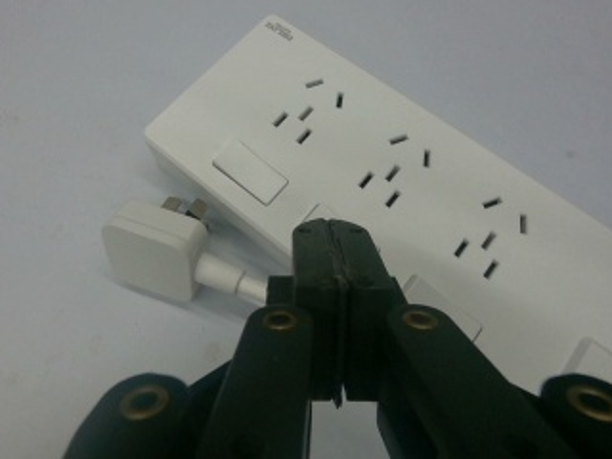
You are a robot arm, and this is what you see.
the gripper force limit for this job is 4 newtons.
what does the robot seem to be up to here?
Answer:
handling a plug by a power strip
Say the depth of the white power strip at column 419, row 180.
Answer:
0.165 m.
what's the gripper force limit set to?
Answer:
it's set to 4 newtons.
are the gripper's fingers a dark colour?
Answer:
yes, they're black or close to it.
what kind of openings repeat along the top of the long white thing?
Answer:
groups of narrow dark slots
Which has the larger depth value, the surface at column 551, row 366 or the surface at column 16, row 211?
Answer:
The surface at column 16, row 211.
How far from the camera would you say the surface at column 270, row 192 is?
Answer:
0.161 m.
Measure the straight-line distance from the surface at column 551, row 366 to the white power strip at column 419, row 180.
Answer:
0.079 m.
